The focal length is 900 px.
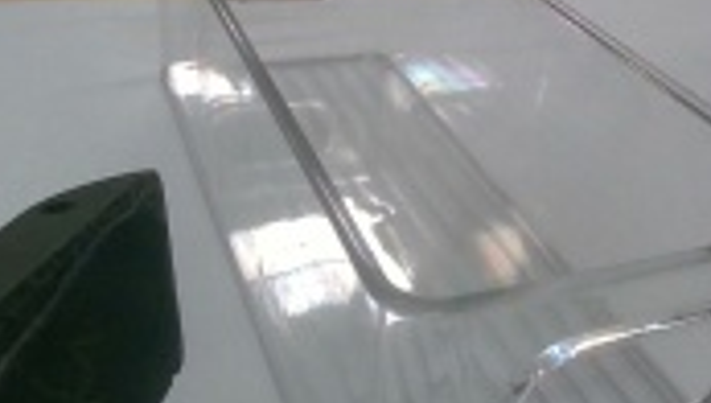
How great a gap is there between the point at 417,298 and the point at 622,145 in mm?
115

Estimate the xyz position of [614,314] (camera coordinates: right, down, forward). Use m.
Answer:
(0.044, 0.019, 0.149)

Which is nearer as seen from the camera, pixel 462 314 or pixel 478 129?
pixel 462 314

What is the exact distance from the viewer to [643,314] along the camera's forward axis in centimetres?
15.2

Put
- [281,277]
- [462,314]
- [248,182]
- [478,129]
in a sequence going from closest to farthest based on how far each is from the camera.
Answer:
[462,314], [281,277], [248,182], [478,129]

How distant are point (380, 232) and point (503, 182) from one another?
4.9 cm

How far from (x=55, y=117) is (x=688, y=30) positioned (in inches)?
12.27

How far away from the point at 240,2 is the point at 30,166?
0.369ft

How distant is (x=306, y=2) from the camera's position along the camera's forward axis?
379 millimetres

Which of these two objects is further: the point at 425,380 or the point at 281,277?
the point at 281,277

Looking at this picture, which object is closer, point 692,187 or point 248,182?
point 692,187

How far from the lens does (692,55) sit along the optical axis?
425 mm

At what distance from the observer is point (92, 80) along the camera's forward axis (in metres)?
0.36

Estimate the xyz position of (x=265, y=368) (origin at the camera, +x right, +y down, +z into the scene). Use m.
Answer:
(-0.022, 0.042, 0.238)

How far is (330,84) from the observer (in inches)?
14.53

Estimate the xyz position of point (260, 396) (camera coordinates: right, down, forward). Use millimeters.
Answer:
(-22, 48, 230)

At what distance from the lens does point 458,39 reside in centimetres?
31.9

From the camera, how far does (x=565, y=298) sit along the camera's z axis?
14.2cm

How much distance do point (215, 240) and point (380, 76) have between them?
0.404 feet

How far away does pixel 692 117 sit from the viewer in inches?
7.91

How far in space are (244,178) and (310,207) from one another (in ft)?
0.22

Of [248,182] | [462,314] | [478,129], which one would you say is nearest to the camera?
[462,314]

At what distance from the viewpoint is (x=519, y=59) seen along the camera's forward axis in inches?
10.91
